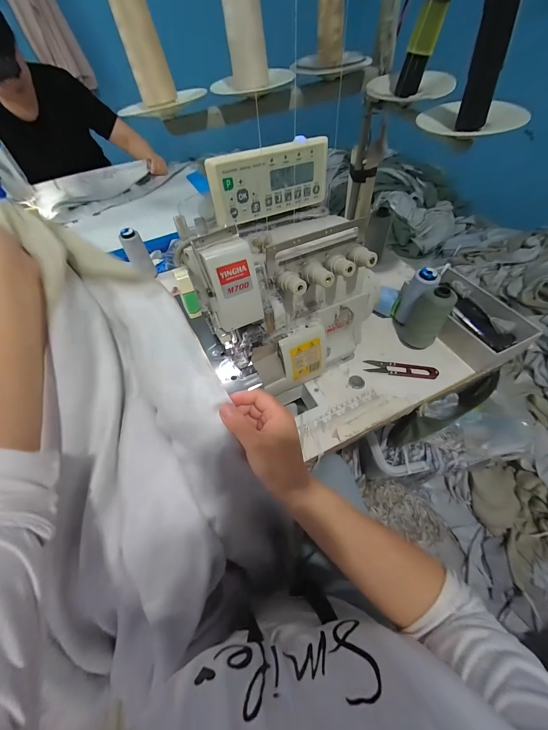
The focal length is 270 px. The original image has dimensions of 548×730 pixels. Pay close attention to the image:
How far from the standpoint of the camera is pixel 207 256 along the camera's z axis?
0.837ft

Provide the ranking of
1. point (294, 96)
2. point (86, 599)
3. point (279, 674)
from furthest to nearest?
point (294, 96) → point (86, 599) → point (279, 674)

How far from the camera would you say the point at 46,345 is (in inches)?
12.22

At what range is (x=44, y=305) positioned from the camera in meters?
0.32

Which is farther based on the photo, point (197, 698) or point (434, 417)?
point (434, 417)

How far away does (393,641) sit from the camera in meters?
0.25

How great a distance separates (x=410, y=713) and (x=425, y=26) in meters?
0.73

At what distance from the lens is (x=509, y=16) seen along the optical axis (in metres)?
0.27

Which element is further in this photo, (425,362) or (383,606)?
(425,362)

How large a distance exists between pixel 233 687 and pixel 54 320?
0.41 meters

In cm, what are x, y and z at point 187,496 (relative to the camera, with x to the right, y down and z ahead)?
(-11.0, 16.6, 34.3)

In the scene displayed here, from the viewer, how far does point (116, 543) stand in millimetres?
317

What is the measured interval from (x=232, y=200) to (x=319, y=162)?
0.397ft

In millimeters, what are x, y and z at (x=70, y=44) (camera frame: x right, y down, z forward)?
(-1233, -1950, 1641)

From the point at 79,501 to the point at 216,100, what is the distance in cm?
56.9

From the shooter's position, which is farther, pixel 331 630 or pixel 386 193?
pixel 386 193

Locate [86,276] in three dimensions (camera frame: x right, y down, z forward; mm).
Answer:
(-267, -127, 385)

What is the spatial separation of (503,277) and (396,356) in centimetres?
135.2

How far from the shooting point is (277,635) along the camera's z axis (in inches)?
13.04

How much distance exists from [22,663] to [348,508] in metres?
0.27

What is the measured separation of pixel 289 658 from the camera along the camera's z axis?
10.31 inches

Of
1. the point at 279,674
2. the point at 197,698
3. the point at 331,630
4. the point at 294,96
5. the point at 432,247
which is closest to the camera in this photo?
the point at 197,698

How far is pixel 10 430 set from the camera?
0.26 meters
